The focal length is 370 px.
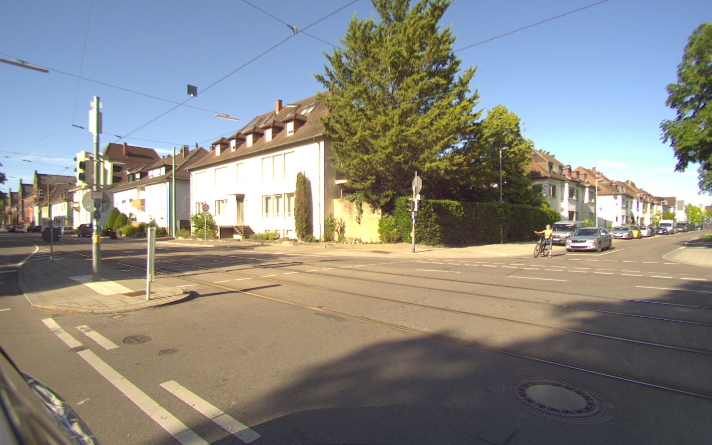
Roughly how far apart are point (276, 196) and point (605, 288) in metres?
25.0

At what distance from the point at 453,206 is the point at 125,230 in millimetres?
46896

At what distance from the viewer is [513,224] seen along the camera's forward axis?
1151 inches

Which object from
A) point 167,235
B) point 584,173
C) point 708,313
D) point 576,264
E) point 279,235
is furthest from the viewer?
point 584,173

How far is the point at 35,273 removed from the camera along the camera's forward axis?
1131cm

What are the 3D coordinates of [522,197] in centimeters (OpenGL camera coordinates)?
(1617, 219, -3482)

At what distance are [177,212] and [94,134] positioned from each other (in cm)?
4029

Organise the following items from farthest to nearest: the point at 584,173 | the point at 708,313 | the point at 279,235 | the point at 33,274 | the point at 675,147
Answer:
the point at 584,173 → the point at 279,235 → the point at 675,147 → the point at 33,274 → the point at 708,313

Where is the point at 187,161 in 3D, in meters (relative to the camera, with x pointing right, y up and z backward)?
(-21.93, 7.84, -49.62)

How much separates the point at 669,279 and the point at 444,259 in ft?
29.1

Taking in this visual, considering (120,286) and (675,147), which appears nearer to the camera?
(120,286)

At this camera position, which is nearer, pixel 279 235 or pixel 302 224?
pixel 302 224

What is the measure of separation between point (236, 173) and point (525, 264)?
2686 cm

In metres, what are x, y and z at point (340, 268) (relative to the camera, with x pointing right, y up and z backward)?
(-0.35, -1.57, -12.67)

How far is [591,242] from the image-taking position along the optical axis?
70.4 ft

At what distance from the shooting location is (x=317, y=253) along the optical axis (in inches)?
835

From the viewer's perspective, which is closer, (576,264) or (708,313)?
(708,313)

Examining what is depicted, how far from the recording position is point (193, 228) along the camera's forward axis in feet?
134

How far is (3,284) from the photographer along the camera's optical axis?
9.75 metres

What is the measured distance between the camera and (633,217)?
75.4m

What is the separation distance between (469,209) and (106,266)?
787 inches

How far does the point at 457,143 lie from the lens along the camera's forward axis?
865 inches

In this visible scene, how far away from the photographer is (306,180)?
27.1 m
